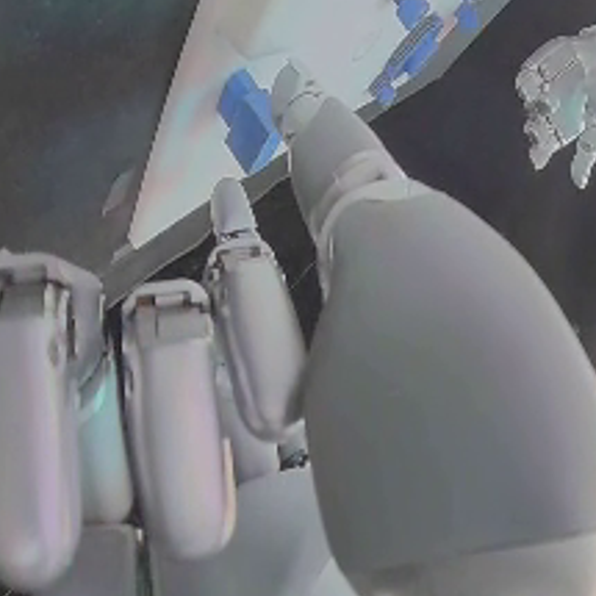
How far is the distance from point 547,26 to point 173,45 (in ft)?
2.924

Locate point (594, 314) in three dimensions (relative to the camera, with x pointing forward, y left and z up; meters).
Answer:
(0.992, -0.978, -0.071)

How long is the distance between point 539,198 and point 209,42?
3.561 ft

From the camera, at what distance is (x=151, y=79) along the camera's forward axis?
9.7cm

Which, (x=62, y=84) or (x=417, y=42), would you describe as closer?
(x=62, y=84)

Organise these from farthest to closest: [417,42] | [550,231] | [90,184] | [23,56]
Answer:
[550,231] → [417,42] → [90,184] → [23,56]

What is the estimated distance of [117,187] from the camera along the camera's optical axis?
13.2 cm

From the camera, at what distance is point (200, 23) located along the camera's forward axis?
0.291ft

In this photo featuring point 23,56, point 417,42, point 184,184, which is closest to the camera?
point 23,56

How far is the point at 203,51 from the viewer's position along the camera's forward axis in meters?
0.095

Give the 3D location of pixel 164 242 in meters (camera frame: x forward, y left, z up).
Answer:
(0.235, 0.087, 0.027)

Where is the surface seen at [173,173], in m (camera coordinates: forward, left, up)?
(0.153, 0.054, 0.042)

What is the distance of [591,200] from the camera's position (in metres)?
0.870

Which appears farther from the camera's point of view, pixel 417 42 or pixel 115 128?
pixel 417 42

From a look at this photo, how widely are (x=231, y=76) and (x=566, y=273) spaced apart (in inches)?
47.90

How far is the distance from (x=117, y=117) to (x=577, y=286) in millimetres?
1291

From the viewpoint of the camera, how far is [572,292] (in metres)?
0.989

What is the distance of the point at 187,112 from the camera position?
119 mm

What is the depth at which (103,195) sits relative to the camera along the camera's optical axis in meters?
0.127

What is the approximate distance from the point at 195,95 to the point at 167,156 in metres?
0.029

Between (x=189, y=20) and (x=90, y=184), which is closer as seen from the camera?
(x=189, y=20)

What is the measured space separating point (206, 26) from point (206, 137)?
6.2cm

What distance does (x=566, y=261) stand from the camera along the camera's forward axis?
3.161 ft
